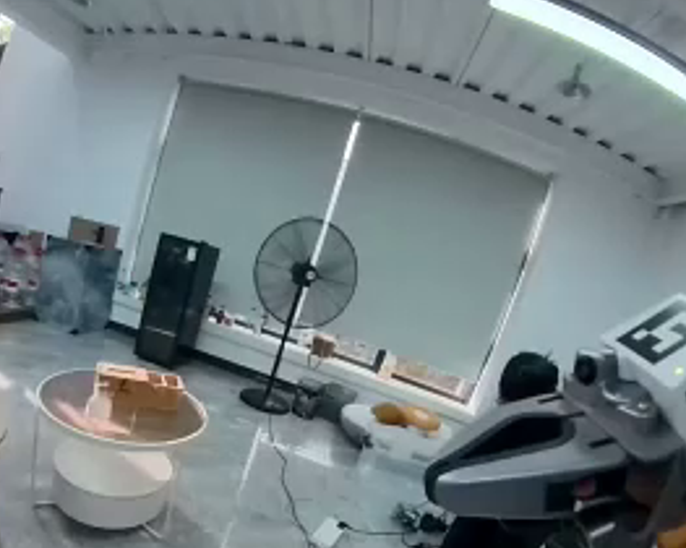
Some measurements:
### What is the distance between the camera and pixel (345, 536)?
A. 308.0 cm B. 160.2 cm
B.

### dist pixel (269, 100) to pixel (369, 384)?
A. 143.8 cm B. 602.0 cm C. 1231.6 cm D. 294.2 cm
D.

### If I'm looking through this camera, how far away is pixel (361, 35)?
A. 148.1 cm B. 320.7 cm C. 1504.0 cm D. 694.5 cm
B.

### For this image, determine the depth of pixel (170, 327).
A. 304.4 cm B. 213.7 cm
A.

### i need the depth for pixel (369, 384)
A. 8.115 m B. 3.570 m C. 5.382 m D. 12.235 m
B.

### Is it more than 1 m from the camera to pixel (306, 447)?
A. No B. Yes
B.

